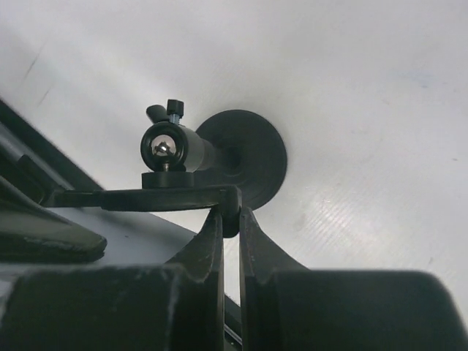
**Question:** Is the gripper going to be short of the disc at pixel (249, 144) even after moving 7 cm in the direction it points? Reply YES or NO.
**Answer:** YES

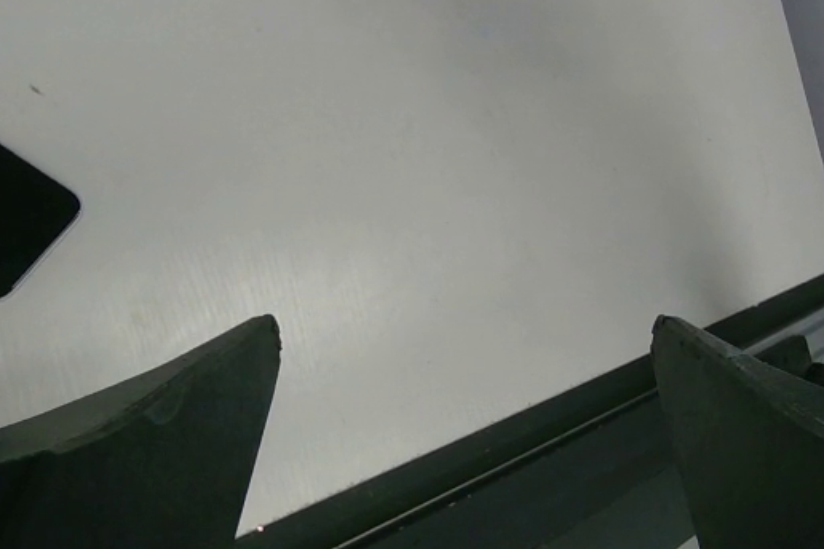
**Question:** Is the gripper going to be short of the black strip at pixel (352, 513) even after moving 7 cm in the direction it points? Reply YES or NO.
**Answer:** NO

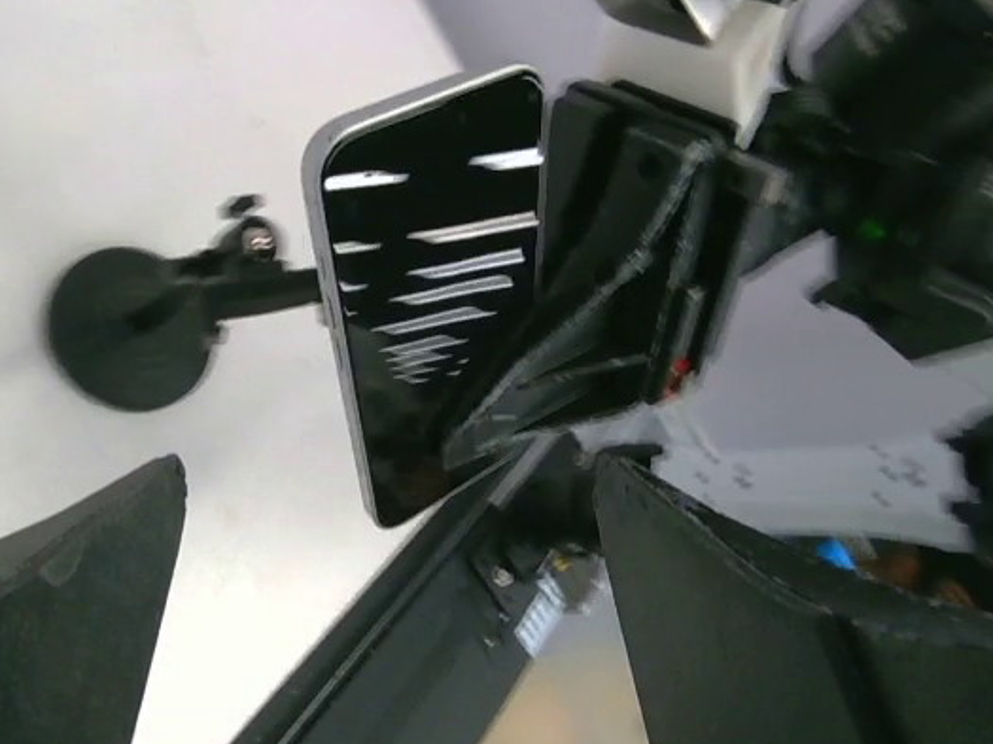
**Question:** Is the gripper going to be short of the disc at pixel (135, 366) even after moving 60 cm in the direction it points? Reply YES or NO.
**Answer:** NO

